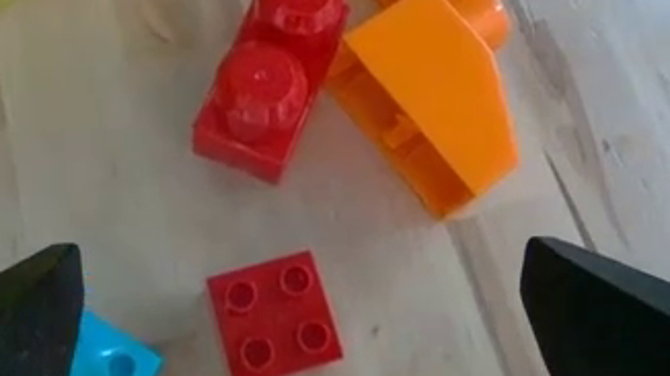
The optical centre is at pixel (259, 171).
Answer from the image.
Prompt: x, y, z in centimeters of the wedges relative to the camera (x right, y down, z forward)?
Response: (4.5, -4.3, 20.8)

